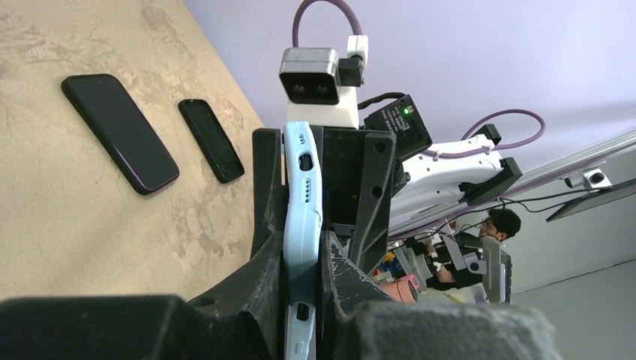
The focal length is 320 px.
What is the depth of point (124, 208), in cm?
35.0
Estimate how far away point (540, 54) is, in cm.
67.2
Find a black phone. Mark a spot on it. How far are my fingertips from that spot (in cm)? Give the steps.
Where the fingertips would meet: at (305, 237), depth ≈ 14.8 cm
Black phone: at (96, 93), depth ≈ 36.6 cm
Ahead = object depth - fingertip depth = 36.6 - 14.8 = 21.8 cm
Right of the fingertips ≈ -25.3 cm
Down from the fingertips ≈ -12.8 cm
Straight-line distance = sqrt(ahead^2 + right^2 + down^2) = sqrt(21.8^2 + (-25.3)^2 + (-12.8)^2) = 35.8 cm
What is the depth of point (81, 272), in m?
0.286
